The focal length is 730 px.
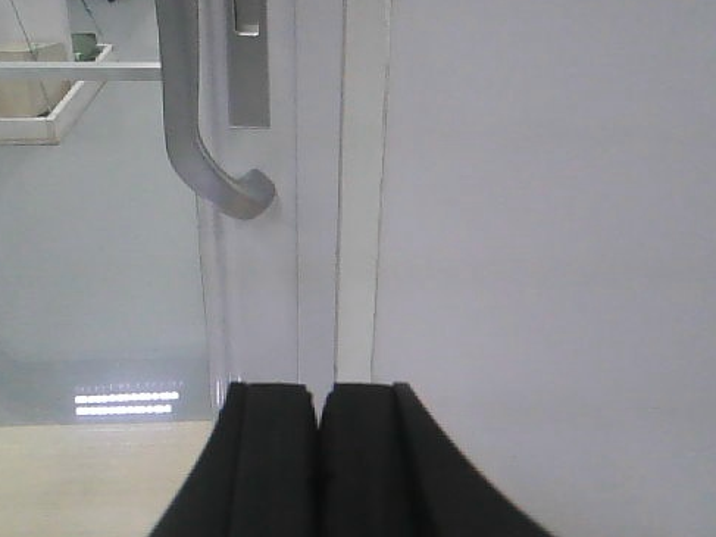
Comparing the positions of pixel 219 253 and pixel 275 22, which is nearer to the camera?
pixel 275 22

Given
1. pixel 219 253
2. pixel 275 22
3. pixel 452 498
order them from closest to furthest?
pixel 452 498, pixel 275 22, pixel 219 253

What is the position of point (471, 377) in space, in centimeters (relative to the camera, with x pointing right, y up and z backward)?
(9.7, -9.4, -63.6)

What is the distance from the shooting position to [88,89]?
514 mm

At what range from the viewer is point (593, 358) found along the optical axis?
2.097ft

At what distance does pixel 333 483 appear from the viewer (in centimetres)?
9.1

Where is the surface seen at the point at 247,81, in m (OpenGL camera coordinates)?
(-0.073, 0.124, -0.473)

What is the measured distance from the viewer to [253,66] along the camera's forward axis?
0.469 metres

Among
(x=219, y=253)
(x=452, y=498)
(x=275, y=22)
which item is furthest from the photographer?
(x=219, y=253)

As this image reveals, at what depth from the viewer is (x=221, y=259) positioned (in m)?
0.542

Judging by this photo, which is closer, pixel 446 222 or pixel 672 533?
pixel 446 222

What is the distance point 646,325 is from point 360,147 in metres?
0.297

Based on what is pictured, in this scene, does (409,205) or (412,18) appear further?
(409,205)

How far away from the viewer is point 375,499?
3.53 inches

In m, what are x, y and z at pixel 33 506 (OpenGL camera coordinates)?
(-0.504, -0.370, -1.122)

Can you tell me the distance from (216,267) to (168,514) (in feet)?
1.541

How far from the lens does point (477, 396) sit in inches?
25.48

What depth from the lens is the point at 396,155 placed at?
1.720 feet

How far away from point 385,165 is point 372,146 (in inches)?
0.80

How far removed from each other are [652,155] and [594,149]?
4.4cm

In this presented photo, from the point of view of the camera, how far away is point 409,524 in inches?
3.41

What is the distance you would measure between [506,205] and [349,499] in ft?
1.597

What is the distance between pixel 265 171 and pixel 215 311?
0.421ft
